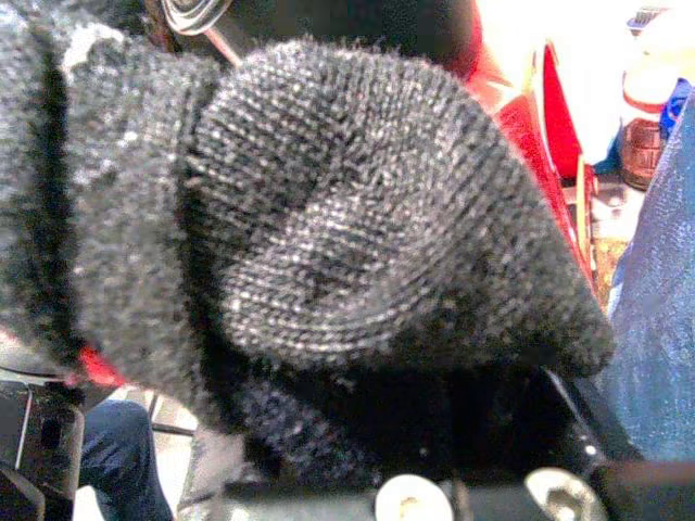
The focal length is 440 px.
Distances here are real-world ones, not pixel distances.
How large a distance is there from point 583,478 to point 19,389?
235 mm

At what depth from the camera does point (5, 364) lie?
0.21 m

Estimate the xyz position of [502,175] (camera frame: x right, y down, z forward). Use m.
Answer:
(0.019, -0.010, 0.055)

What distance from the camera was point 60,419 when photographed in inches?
8.45

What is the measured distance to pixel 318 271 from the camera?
0.177 feet

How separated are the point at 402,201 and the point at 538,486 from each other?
0.146 ft

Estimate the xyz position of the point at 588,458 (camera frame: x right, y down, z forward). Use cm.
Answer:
(3.6, 3.1, 6.6)

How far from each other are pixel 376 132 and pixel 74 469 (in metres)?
0.24

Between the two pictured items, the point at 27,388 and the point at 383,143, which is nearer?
the point at 383,143

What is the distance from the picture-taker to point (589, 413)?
0.07 meters

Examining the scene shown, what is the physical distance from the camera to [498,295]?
0.06 metres

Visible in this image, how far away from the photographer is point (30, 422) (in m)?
0.20

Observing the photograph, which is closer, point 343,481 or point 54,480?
point 343,481

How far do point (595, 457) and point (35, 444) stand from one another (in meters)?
0.23

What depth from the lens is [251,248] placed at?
5.4cm

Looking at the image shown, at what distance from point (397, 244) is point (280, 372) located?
22 millimetres

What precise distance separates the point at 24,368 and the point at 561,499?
0.24 metres

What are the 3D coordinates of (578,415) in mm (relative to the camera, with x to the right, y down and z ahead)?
(34, 24, 66)

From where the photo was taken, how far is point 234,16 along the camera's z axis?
1.122 ft

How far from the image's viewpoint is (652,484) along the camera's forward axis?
58mm
